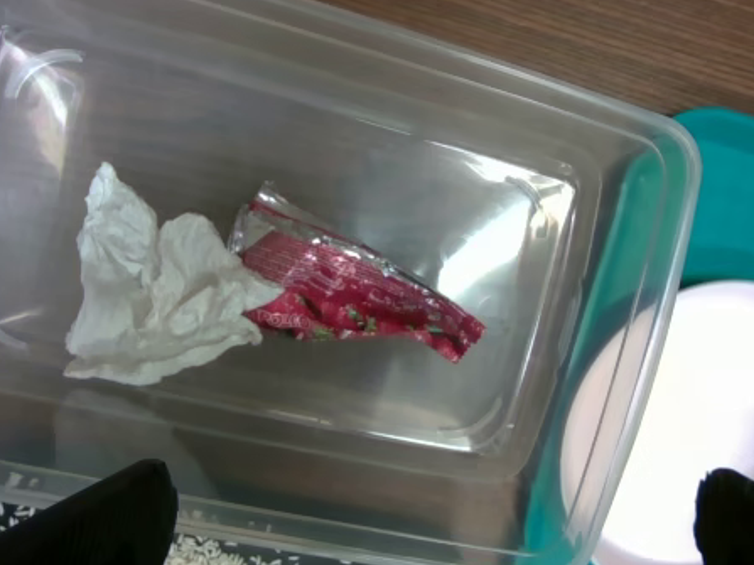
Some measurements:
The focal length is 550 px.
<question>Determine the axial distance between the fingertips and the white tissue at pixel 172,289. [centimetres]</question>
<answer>14.4 cm.</answer>
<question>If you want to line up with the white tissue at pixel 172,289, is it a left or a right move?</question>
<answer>Left.</answer>
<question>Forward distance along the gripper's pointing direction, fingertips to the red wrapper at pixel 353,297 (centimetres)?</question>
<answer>16.2 cm.</answer>
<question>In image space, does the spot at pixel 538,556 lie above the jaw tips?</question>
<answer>No.</answer>
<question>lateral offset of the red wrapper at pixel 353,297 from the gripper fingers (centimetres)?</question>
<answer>4.0 cm left.</answer>
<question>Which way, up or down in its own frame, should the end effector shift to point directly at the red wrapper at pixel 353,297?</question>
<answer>Down.</answer>
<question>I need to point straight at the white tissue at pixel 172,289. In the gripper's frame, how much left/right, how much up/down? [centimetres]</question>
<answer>11.6 cm left; 3.0 cm down.</answer>
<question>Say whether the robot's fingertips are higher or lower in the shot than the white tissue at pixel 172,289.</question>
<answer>Lower.</answer>
